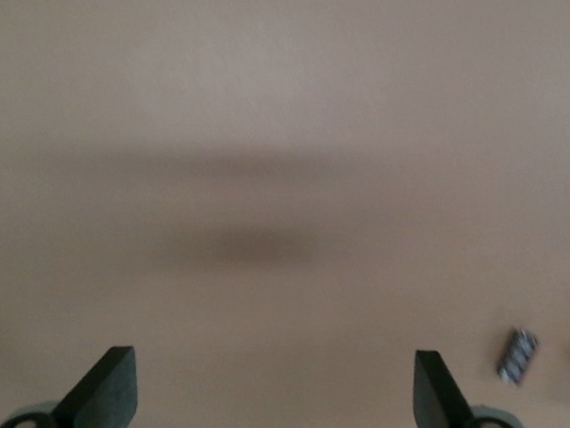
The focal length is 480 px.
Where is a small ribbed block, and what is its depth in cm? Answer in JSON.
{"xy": [521, 346], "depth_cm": 57.5}
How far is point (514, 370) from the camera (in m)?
0.578
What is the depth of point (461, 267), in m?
0.568
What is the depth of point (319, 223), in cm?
53.6
